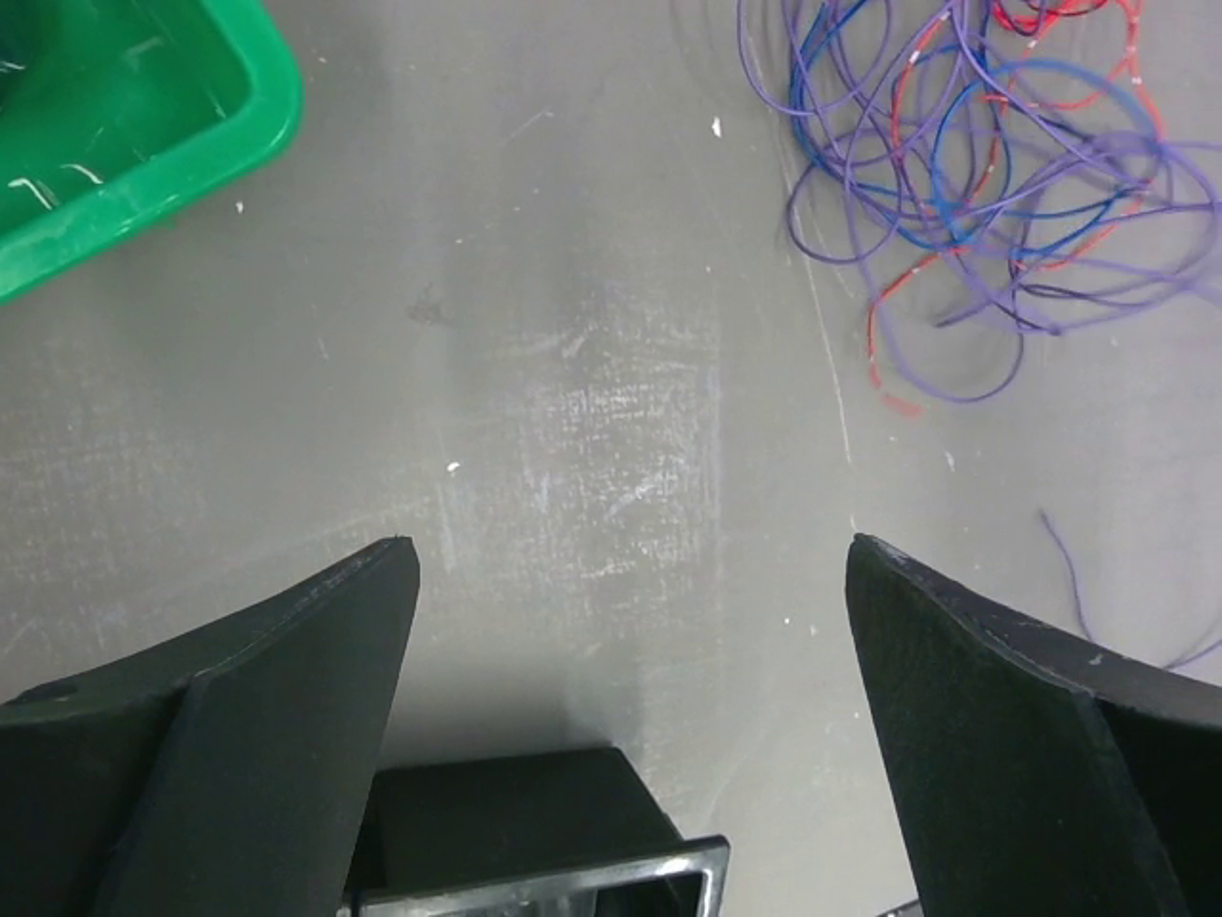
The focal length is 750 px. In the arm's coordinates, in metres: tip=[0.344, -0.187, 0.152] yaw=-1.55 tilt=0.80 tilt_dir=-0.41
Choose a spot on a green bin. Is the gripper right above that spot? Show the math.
Green bin: pixel (138, 104)
Going straight down, the gripper lands at: (484, 457)
Offset right in the image ~ -0.098 m
Offset up in the image ~ 0.111 m
Image right, in the arm's axes = (cos(yaw), sin(yaw)) = (cos(-1.55), sin(-1.55)) = (0.021, -1.000)
Image up, in the arm's axes = (-sin(yaw), cos(yaw)) = (1.000, 0.021)
Move = offset right * image right + offset up * image up = -0.098 * (0.021, -1.000) + 0.111 * (1.000, 0.021) = (0.109, 0.100) m
Target = tip + move = (0.344, -0.187) + (0.109, 0.100) = (0.453, -0.087) m
Distance to move = sqrt(0.109**2 + 0.100**2) = 0.148 m
Lined up (within 0.02 m)? 0.148 >= 0.02, so no
